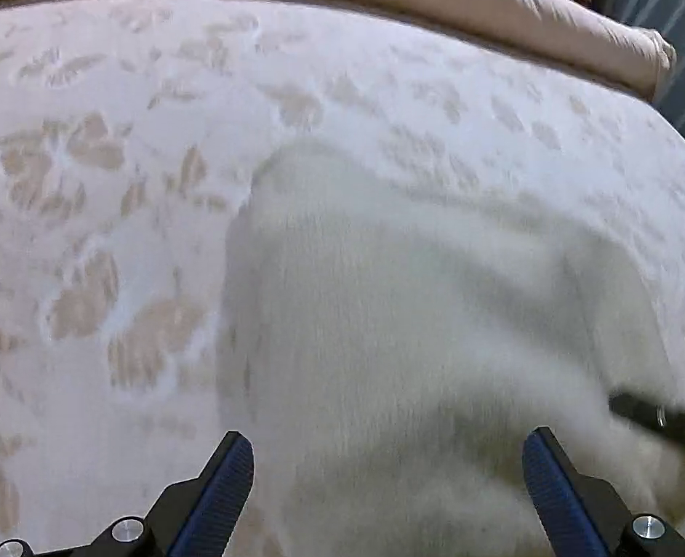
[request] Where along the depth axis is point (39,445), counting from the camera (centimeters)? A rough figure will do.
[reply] Estimated at 17 centimeters.
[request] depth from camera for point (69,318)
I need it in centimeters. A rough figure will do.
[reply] Depth: 22 centimeters.
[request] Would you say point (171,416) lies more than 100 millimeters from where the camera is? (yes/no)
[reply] Yes
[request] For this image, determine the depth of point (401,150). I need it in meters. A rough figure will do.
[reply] 0.43 meters.
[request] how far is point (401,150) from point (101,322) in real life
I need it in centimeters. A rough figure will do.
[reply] It's about 31 centimeters.
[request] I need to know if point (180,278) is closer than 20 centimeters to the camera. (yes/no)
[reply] No
